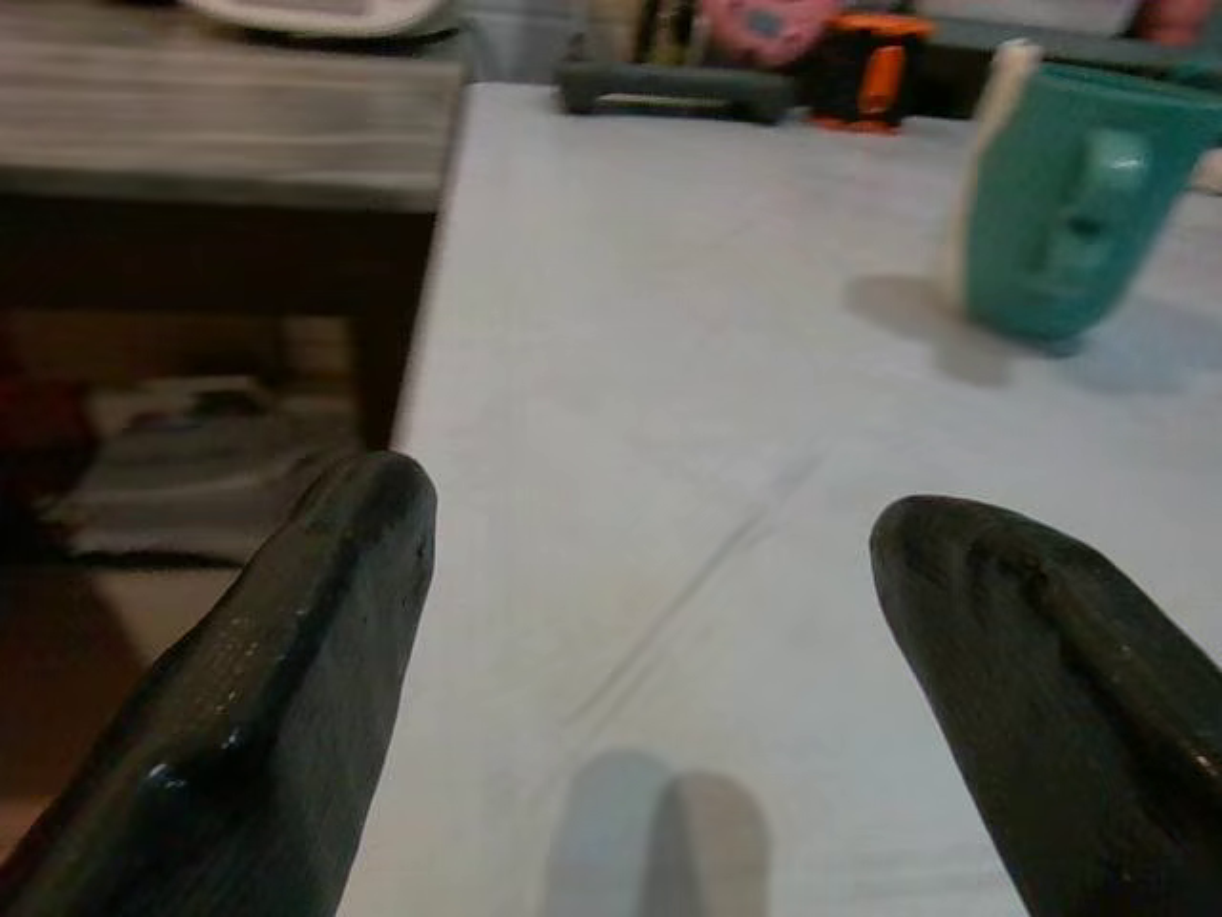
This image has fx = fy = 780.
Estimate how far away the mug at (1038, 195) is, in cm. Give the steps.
Physical size ≈ 7.1 cm
Edges: (968, 177), (1160, 226)
Size in the image = sqrt((1160 - 968)^2 + (226 - 177)^2) = 198 px
Depth = focal length * physical size / size in the image = 780 * 7.1 / 198 = 28.0 cm
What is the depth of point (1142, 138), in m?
0.258
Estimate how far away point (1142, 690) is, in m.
0.062
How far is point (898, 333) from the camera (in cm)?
32.2
